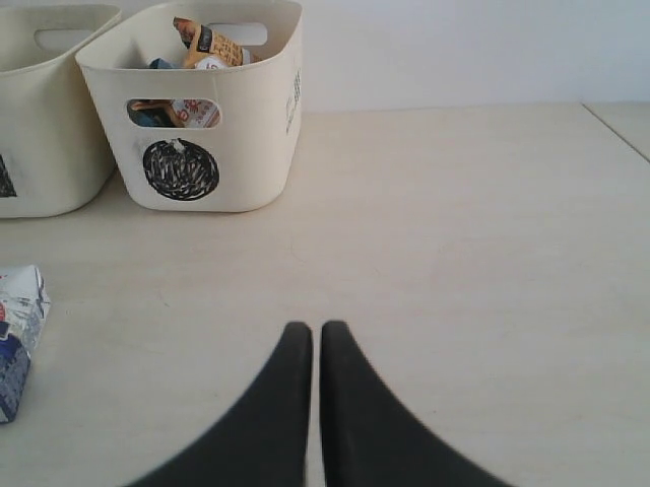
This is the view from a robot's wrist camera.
What is the distance between the camera and point 300,118, in centimetres?
Answer: Approximately 59.3 centimeters
From where this photo was taken, how far away is point 255,185, in centimetres?
Answer: Approximately 45.8 centimeters
Straight-line distance, point 250,310 to point 65,65, in centimetres?
Answer: Approximately 27.0 centimeters
Say which is more distant from the camera: point 250,310 or point 247,222.
Answer: Point 247,222
In this picture, how far from the camera is point 65,65, in centimetres?
Answer: Approximately 43.5 centimeters
How much distance separates the camera from point 466,200, in centimetres?
Answer: Approximately 48.5 centimeters
Distance between point 144,30 and point 466,200 please
Give it in centimetres.
Answer: Approximately 38.2 centimeters
I'd like the distance from the camera to point 144,30. Give it in centimetres.
Answer: Approximately 54.1 centimeters
